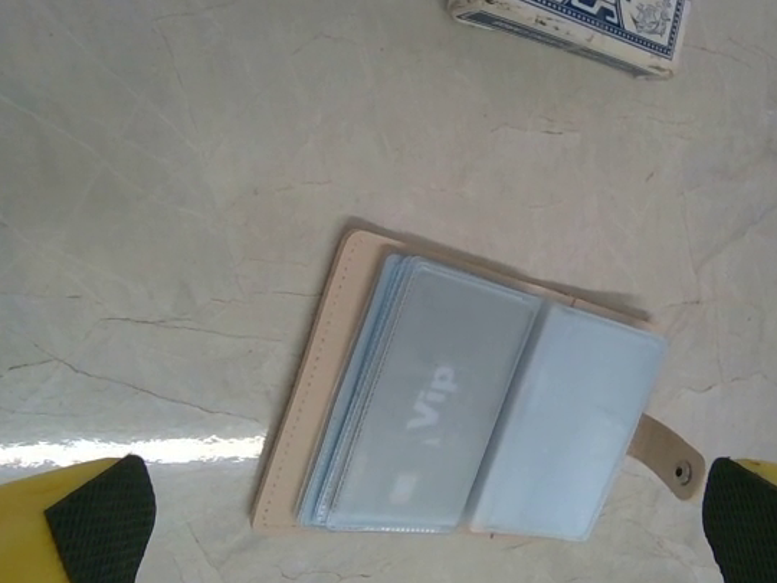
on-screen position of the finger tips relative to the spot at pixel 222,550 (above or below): above
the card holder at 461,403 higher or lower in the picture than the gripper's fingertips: higher
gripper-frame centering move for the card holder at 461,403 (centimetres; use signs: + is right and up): [+1.3, -5.8]
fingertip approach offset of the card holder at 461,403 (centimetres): 9.4
